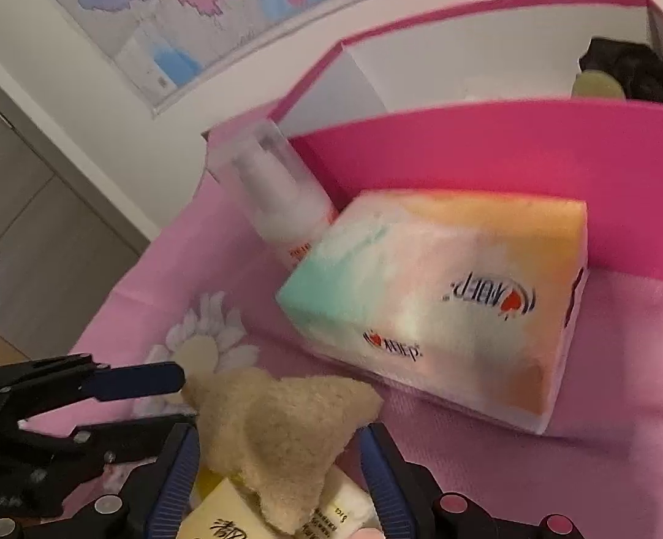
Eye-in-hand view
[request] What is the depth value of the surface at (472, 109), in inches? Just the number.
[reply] 5.4
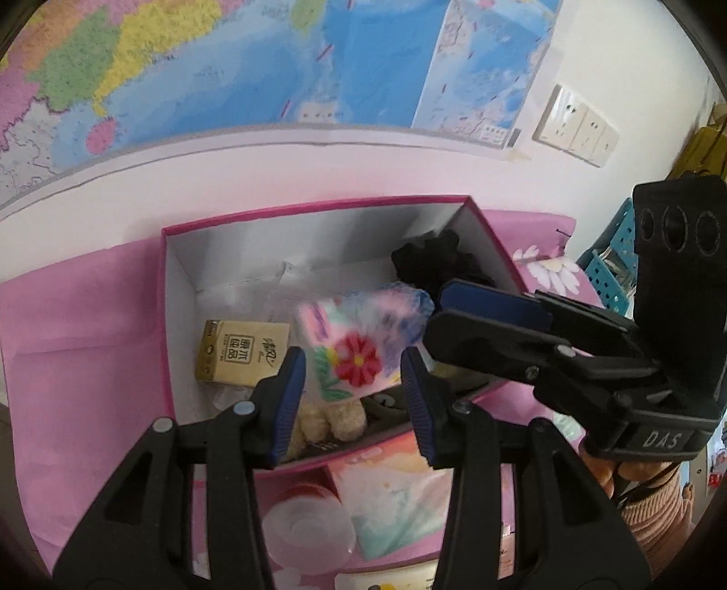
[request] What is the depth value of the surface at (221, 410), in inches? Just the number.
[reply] 7.5
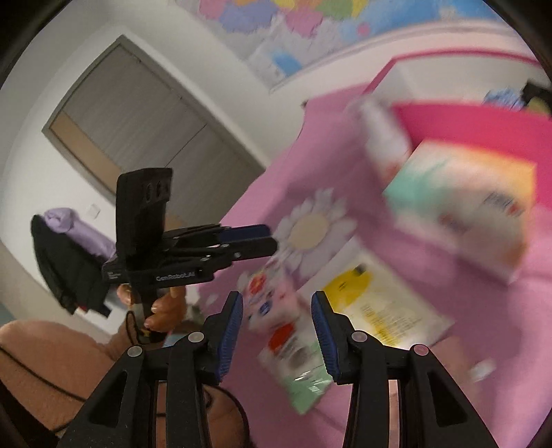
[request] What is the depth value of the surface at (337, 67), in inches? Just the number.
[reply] 13.6
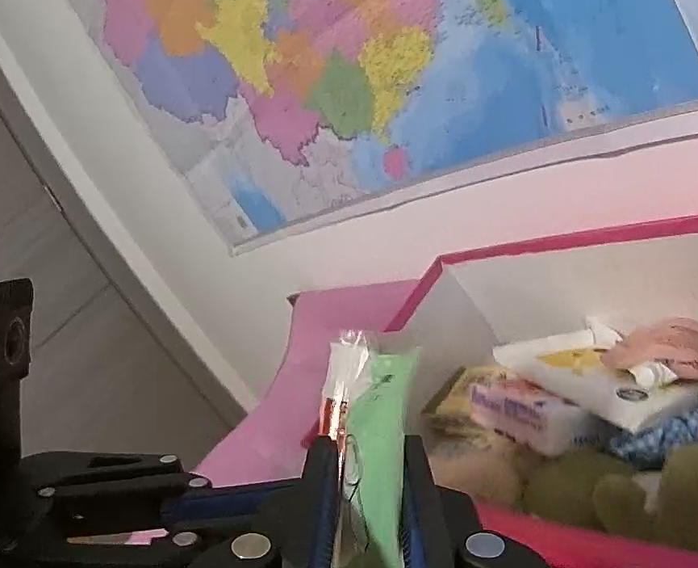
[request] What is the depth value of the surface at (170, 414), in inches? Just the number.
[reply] 57.2
